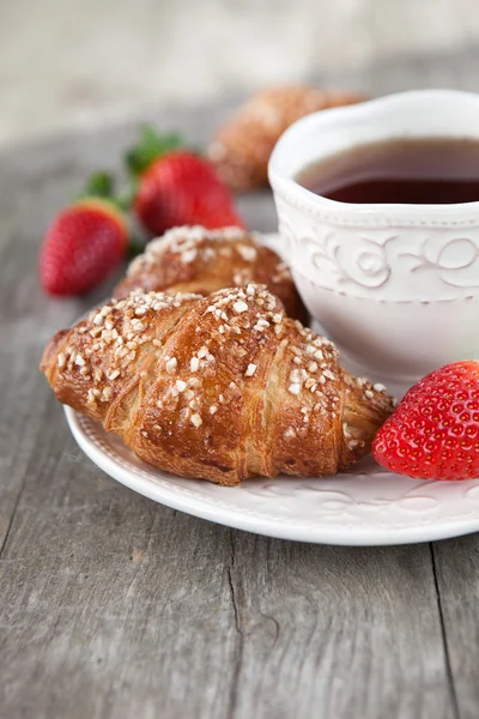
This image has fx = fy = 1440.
The distance between the lens and the point at [283, 334] is 43 cm.
The distance between the lens and the strawberry with green stem at [84, 241] is 55 cm.
The distance between the lens and the green strawberry leaf at [150, 149] is 60 cm.
